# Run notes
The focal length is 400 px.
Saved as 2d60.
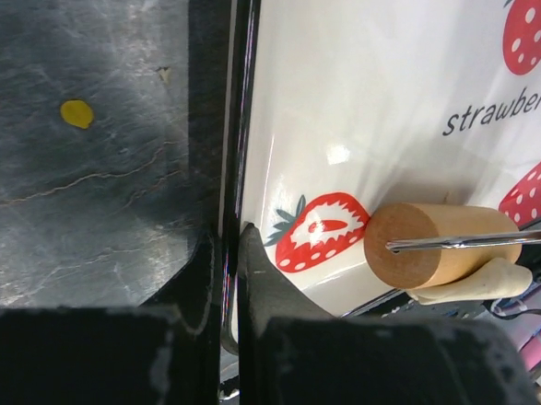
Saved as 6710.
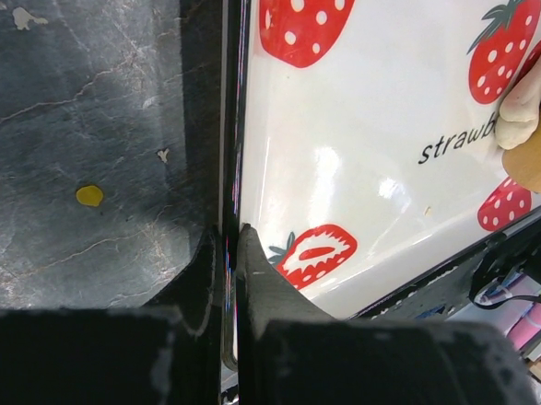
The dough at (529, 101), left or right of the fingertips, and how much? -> Best guess: 155 millimetres to the right.
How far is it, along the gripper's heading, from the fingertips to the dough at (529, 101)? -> 83 millimetres ahead.
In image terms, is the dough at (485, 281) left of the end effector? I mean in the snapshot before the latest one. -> nope
